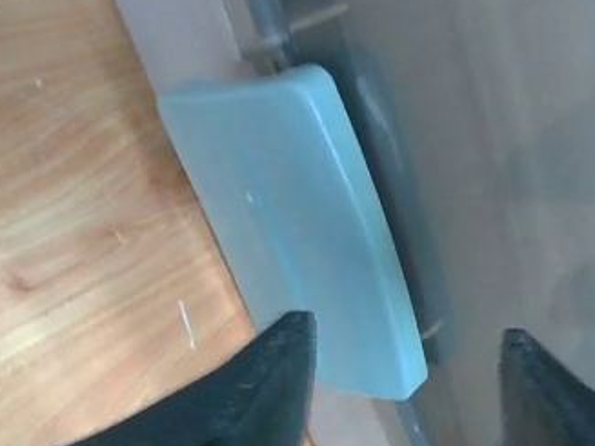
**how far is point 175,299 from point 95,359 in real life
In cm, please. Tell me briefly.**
Point 95,359 and point 175,299 are 3.7 centimetres apart.

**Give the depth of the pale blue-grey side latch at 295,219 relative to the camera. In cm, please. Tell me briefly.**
The distance from the camera to the pale blue-grey side latch at 295,219 is 17.2 centimetres.

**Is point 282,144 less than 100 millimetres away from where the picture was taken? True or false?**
false

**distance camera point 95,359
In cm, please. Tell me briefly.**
The depth of point 95,359 is 28.0 centimetres.

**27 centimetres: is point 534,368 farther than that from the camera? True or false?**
false

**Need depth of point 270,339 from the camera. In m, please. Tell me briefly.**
Point 270,339 appears at a camera distance of 0.128 metres.

